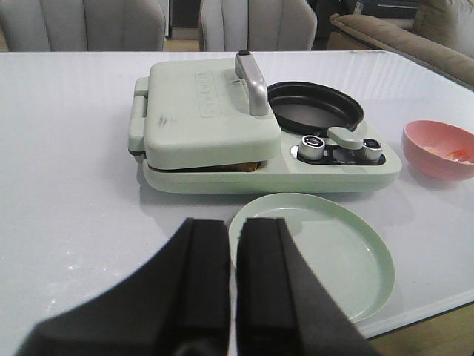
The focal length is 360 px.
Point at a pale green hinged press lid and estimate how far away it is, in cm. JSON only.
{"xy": [209, 118], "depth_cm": 44.5}
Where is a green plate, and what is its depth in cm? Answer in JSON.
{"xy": [343, 250], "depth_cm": 42.5}
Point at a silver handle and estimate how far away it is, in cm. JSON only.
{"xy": [247, 70], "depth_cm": 46.6}
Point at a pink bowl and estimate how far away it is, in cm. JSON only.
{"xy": [430, 153], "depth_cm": 52.7}
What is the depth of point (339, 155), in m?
0.487
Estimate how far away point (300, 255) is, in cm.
9.4
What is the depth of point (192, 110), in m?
0.461
